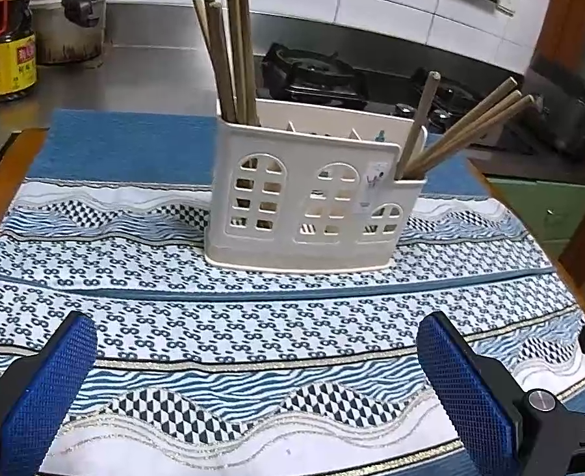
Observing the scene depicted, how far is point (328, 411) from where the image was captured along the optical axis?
11.17 inches

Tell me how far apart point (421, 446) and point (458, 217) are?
347 millimetres

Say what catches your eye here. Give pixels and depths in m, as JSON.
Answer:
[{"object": "blue patterned tablecloth", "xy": [252, 321], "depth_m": 0.332}, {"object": "pot", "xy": [71, 16], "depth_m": 0.612}, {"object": "white plastic utensil holder", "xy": [308, 198], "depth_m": 0.330}]

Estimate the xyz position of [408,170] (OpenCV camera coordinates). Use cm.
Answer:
(10.7, -6.0, 35.3)

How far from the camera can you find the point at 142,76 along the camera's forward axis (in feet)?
2.470

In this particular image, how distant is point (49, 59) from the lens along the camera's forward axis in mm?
697

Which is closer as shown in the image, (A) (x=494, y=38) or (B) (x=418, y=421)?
(B) (x=418, y=421)

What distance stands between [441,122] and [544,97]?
1.504 ft

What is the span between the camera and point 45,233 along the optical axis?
1.126ft

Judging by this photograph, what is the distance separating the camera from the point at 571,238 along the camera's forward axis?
1131 millimetres

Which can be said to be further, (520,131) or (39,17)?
(520,131)

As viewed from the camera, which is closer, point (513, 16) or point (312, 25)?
point (312, 25)

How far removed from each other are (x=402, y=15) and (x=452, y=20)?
0.194m

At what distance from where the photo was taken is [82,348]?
9.9cm

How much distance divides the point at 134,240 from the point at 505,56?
1432 millimetres

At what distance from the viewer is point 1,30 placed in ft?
1.587

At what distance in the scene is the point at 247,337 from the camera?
0.320 metres

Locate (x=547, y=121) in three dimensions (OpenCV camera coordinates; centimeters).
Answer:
(76.9, -32.1, 98.2)
